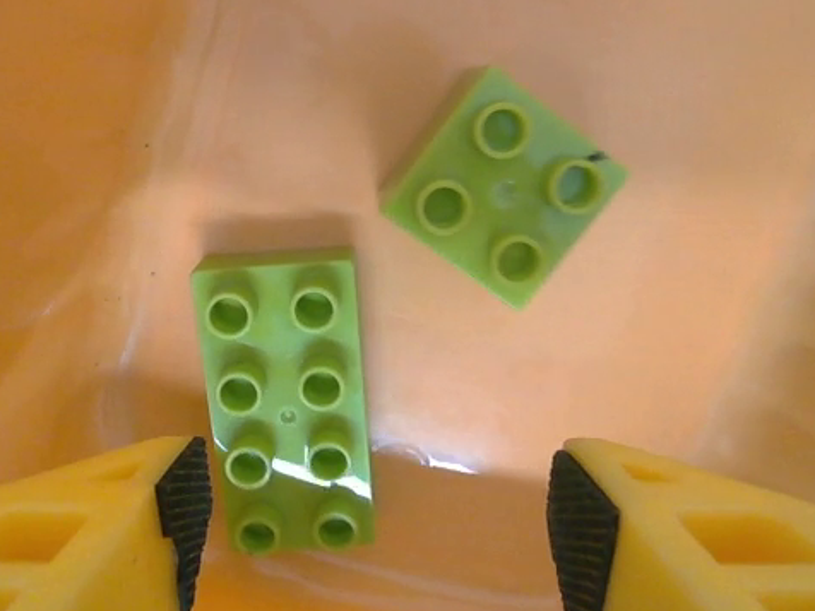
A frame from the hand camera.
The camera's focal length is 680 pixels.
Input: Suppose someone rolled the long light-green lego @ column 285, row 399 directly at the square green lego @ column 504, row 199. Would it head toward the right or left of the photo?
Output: right
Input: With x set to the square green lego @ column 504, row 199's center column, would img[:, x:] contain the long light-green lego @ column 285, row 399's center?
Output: no
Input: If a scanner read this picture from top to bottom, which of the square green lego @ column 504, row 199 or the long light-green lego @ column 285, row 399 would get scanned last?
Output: the long light-green lego
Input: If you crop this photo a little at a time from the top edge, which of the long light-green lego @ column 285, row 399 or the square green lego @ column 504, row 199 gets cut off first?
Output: the square green lego
